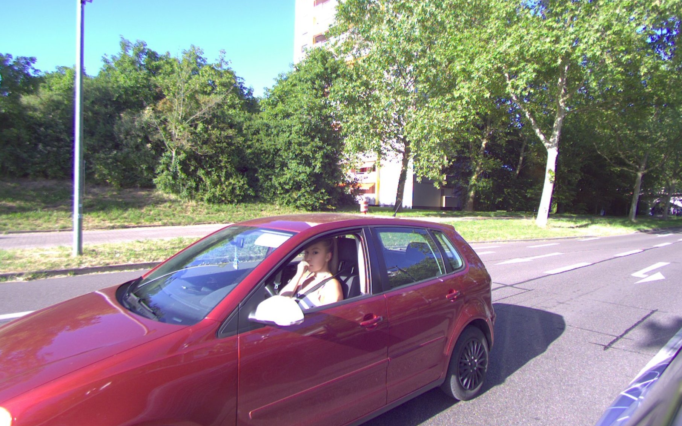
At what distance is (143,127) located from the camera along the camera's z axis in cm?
1972

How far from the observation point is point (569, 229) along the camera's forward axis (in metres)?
21.3

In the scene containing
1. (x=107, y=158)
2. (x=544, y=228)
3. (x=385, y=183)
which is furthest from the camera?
(x=385, y=183)

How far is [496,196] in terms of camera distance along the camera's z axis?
128 ft

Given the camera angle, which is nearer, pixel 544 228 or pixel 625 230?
pixel 544 228

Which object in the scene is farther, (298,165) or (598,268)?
(298,165)

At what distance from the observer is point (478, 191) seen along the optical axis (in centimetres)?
3867

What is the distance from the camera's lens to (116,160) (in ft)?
61.4

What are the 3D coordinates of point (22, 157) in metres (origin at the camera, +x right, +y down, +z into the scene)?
(-14.80, -2.47, 17.01)

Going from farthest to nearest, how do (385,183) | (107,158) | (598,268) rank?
(385,183) > (107,158) > (598,268)

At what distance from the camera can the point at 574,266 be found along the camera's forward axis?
10.0m

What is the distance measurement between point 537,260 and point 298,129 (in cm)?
1543

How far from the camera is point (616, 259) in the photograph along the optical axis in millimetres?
11842

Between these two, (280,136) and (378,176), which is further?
(378,176)

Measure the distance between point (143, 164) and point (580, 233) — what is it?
77.0 feet

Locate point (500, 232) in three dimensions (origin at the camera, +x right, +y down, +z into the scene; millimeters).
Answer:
(7814, 898, 18629)

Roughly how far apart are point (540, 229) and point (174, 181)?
64.1 feet

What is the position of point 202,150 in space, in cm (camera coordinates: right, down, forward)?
(-700, -301, 1866)

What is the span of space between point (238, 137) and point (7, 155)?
33.7 feet

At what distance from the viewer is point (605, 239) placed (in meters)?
18.8

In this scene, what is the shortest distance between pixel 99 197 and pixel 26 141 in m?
4.37

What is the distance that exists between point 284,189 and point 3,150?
1318 centimetres

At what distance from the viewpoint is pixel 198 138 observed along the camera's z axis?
1955 cm
